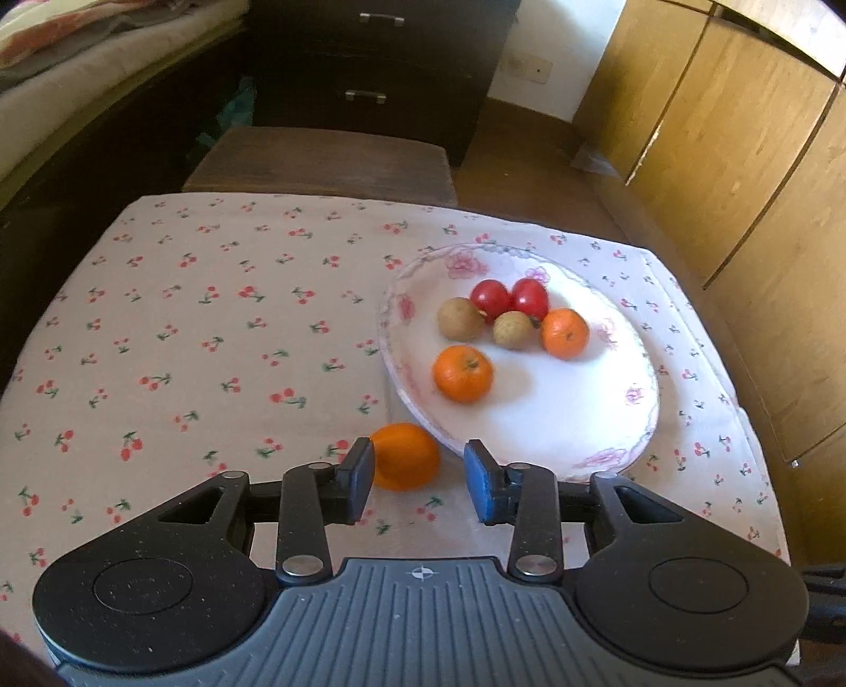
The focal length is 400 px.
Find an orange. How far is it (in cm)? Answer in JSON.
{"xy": [462, 373], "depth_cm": 21.1}
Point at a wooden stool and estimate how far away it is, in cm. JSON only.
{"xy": [251, 158], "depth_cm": 35.7}
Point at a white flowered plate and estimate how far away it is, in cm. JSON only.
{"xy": [582, 416], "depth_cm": 23.8}
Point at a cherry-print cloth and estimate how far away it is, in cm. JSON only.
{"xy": [210, 340], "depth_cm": 21.8}
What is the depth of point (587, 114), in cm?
109.0
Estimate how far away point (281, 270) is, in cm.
27.1
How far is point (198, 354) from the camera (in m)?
0.210
